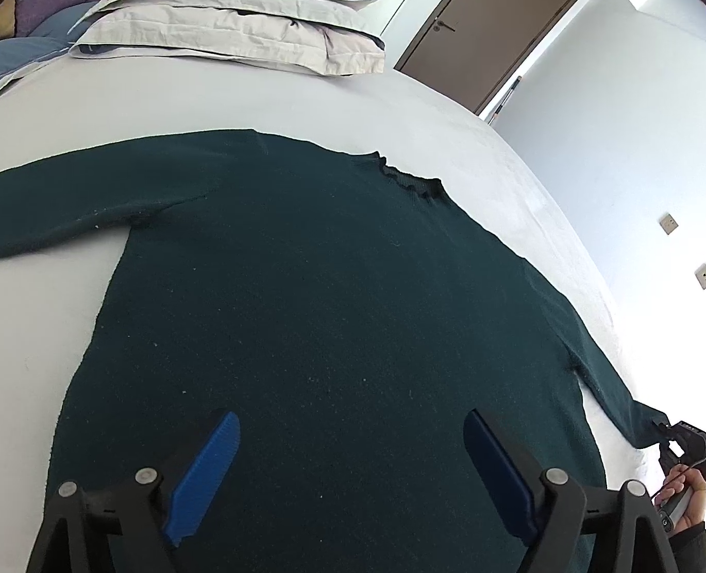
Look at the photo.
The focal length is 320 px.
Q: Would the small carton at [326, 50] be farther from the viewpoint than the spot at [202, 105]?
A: Not found
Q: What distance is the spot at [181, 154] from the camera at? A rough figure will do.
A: 235 millimeters
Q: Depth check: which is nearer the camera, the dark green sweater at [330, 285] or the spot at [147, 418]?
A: The spot at [147, 418]
